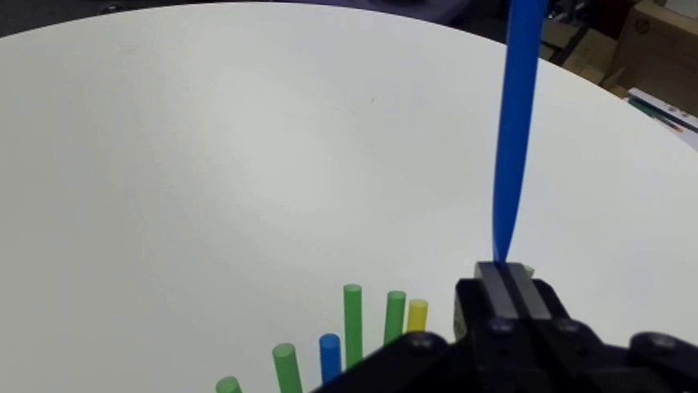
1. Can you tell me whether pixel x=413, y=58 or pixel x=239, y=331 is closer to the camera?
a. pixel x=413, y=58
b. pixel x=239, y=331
b.
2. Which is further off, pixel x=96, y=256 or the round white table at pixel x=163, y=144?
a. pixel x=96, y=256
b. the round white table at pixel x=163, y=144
b.
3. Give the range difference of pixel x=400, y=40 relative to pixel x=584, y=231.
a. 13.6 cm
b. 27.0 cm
b.
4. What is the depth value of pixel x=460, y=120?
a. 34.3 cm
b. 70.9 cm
b.
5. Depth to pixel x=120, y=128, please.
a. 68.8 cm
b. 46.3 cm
a.
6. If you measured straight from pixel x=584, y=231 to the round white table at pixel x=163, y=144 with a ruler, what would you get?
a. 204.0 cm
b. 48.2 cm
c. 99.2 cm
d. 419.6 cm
b.
